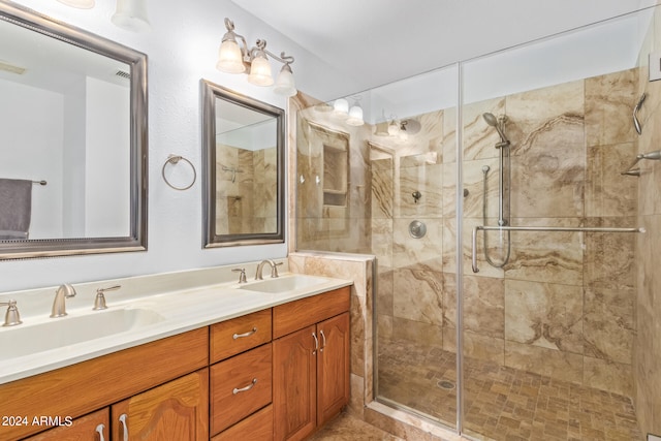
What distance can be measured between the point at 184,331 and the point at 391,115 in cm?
192

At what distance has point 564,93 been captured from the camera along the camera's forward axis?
1.91 m

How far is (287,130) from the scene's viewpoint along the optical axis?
2307mm

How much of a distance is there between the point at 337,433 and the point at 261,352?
80 cm

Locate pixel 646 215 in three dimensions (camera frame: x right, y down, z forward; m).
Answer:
(1.56, -0.03, 1.57)

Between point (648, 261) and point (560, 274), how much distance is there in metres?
0.50

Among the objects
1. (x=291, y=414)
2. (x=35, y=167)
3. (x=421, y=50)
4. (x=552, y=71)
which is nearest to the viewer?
(x=35, y=167)

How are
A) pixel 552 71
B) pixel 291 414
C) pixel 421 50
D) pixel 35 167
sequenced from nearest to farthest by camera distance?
1. pixel 35 167
2. pixel 291 414
3. pixel 552 71
4. pixel 421 50

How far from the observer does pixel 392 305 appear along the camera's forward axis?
2.19m

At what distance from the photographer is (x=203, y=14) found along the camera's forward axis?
1.80 m

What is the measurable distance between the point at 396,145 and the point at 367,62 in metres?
0.88

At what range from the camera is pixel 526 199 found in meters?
2.04

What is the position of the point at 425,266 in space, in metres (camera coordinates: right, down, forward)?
(0.66, 0.33, 2.23)

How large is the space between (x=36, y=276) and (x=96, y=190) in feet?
1.31

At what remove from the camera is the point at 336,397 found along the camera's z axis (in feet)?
6.02

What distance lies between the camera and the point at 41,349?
1.12 m

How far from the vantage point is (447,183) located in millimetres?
2008

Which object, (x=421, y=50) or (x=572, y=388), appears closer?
(x=572, y=388)

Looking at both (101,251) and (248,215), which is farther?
(248,215)

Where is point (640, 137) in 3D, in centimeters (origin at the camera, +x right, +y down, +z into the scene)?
(154, -41, 157)

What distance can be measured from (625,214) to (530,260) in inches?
22.2

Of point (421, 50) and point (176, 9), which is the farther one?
point (421, 50)

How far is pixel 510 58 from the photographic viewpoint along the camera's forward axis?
6.14 feet
